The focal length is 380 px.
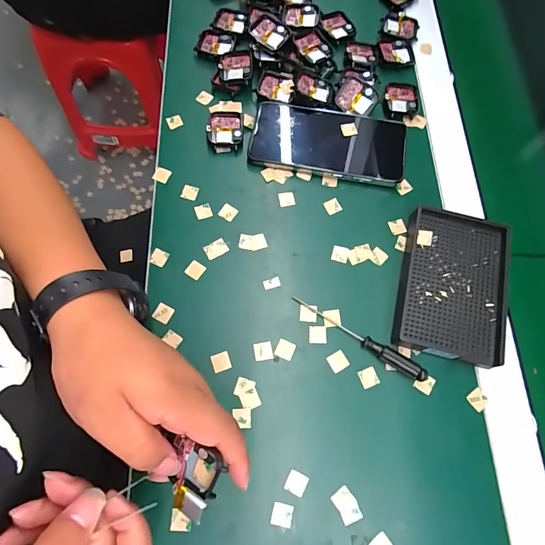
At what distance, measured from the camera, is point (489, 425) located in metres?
0.324

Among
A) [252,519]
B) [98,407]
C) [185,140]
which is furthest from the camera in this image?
[185,140]

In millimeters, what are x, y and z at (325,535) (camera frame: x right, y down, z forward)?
(41, 204, 293)

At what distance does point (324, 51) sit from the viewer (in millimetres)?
429

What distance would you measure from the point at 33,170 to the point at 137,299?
14.6cm

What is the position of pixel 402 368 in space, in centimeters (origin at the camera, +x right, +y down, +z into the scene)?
(11.2, 8.3, 32.6)

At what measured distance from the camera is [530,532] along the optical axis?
298 millimetres

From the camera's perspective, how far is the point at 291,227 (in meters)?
0.378

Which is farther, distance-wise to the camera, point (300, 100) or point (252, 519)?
point (300, 100)

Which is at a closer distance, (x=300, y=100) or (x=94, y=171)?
(x=300, y=100)

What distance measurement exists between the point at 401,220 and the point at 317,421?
21.3cm

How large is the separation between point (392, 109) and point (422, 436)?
338 mm

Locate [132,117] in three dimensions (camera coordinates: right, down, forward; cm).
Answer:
(-47.6, -52.4, 127.7)

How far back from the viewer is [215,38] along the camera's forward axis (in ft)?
1.464

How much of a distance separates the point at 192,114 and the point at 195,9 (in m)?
0.152

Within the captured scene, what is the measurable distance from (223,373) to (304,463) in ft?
0.327

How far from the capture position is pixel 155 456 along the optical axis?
23.2cm

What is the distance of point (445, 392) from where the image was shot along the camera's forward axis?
33.2 cm

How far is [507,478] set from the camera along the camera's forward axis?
1.024ft

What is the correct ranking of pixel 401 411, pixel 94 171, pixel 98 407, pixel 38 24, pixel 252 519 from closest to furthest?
1. pixel 98 407
2. pixel 252 519
3. pixel 401 411
4. pixel 38 24
5. pixel 94 171

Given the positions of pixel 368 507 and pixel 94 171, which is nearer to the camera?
pixel 368 507

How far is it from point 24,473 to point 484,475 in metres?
0.340

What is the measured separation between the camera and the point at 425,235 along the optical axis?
0.364 metres
